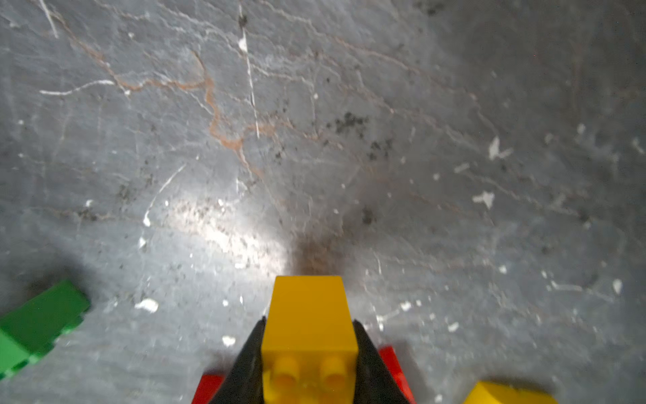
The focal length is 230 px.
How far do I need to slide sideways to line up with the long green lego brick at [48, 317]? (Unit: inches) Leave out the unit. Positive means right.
-5.2
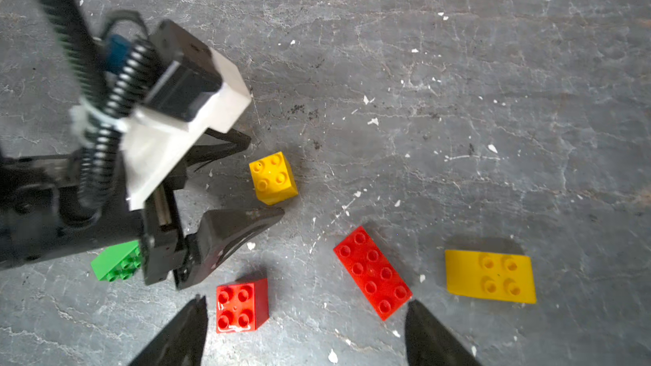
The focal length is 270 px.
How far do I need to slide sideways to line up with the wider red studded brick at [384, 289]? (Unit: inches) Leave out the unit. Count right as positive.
2.4
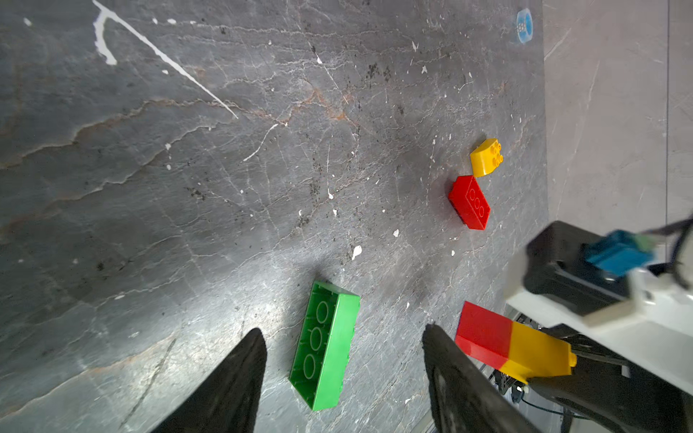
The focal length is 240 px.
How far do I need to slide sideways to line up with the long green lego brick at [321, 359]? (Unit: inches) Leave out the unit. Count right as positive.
-0.6
